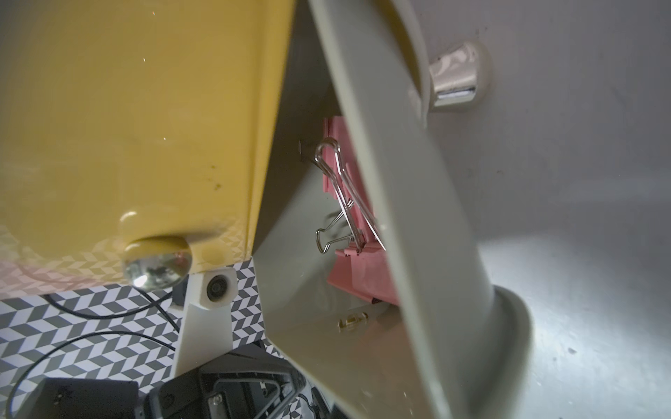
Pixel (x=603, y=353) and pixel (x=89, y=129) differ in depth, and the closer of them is pixel (x=89, y=129).
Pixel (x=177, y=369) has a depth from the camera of 7.2 in.
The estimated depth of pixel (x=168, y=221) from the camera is 2.8 in.
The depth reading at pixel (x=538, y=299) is 3.9 in.
